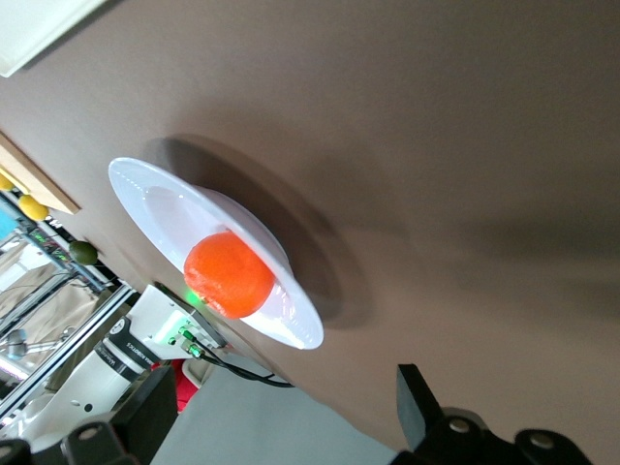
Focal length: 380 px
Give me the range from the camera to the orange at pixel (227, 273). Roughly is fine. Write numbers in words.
Twenty-eight centimetres
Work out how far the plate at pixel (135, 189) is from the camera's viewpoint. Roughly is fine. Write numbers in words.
Thirty centimetres
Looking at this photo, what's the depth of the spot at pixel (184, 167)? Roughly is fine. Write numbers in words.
Twenty-nine centimetres
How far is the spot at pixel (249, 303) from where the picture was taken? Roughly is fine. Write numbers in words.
Thirty centimetres
